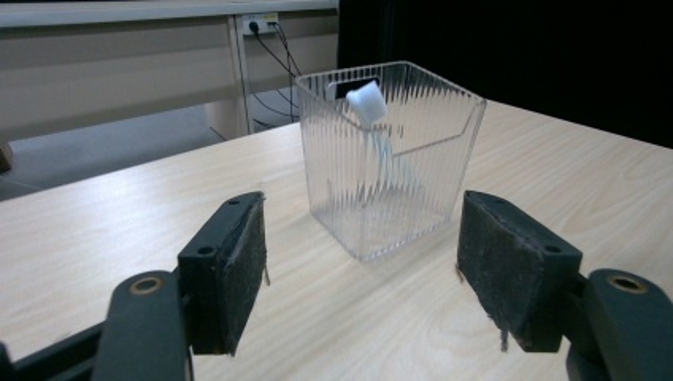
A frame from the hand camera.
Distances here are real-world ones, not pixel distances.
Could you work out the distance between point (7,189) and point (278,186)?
198 centimeters
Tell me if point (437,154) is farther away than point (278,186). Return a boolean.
false
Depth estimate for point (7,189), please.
163 centimeters
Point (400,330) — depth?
21 centimeters
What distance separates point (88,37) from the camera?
123 centimeters
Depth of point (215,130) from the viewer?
217 centimeters
